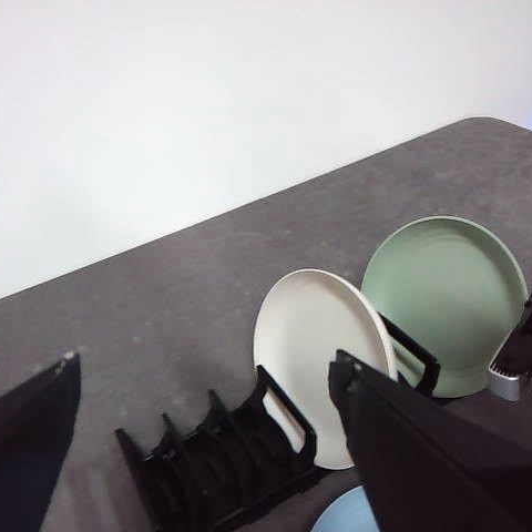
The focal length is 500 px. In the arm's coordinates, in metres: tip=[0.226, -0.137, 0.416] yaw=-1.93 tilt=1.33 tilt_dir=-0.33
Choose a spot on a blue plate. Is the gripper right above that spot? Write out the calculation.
Blue plate: at (349, 514)
Where the gripper would land: below the image
Gap right in the image ~ 0.082 m
Gap up in the image ~ 0.172 m
Image right, in the arm's axes = (cos(yaw), sin(yaw)) = (cos(-1.93), sin(-1.93)) = (-0.352, -0.936)
Image up, in the arm's axes = (-sin(yaw), cos(yaw)) = (0.936, -0.352)
Move = gap right * image right + gap up * image up = 0.082 * (-0.352, -0.936) + 0.172 * (0.936, -0.352) = (0.132, -0.137) m
Target = tip + move = (0.226, -0.137) + (0.132, -0.137) = (0.358, -0.274) m
Distance to move = sqrt(0.132**2 + (-0.137)**2) = 0.190 m
Lined up (within 0.02 m)? 0.190 >= 0.02, so no
